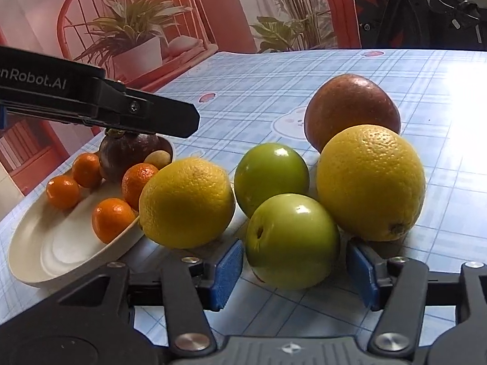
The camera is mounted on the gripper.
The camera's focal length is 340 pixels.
- Taking the top-left corner as the origin, which would have the minimum y pixel coordinate, the apple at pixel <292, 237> or the lemon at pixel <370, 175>?
Options: the lemon | the apple
- the lemon
- Taking error as where the robot ended minus where it should be, in image x increasing rightward: if it should be at the lemon but ended at the apple, is the error positive or negative?
Options: negative | positive
- negative
- To put the apple on the opposite side of the lemon in the camera's view, should it be moved right or left?
Options: right | left
- right
- If the plate at pixel <55, 247> were dragged vertically to the bottom of the photo, would the bottom-right quarter contain it?
Options: no | yes
- no
- What sign is the plate at pixel <55, 247>'s horizontal offset from centre if leftward counts as positive, negative or positive?
Options: positive | negative
- positive
